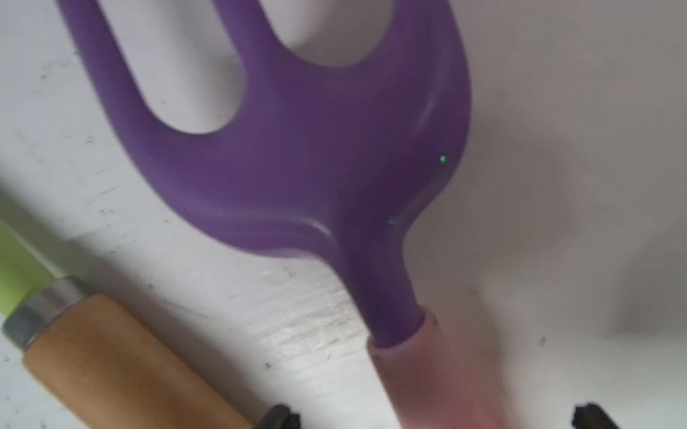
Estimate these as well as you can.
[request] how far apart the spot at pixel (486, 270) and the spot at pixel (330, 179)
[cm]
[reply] 5.0 centimeters
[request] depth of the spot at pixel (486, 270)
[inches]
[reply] 4.4 inches
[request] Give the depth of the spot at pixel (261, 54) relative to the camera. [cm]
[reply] 8.8 centimeters
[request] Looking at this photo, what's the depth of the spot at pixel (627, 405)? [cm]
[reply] 11.2 centimeters
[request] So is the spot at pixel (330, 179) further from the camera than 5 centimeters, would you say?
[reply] yes
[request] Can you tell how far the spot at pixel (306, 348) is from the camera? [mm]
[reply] 134 millimeters
